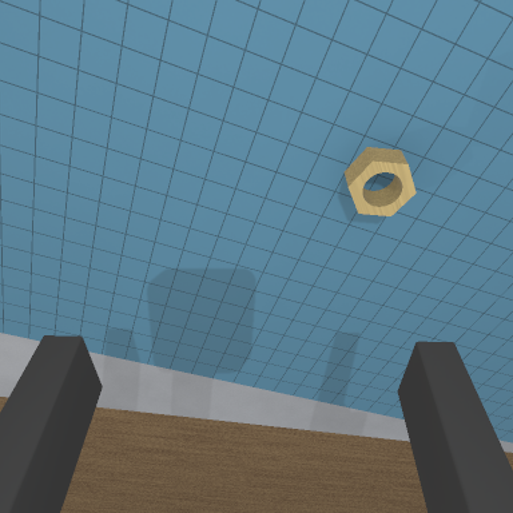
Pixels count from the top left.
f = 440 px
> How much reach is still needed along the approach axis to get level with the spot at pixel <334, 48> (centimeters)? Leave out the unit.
6.3
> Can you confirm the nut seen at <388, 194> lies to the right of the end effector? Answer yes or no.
yes
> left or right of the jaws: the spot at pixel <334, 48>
right
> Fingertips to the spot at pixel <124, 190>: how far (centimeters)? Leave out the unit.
7.8
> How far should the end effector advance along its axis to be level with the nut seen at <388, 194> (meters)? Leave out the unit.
0.057
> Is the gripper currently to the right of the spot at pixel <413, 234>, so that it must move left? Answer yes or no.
no
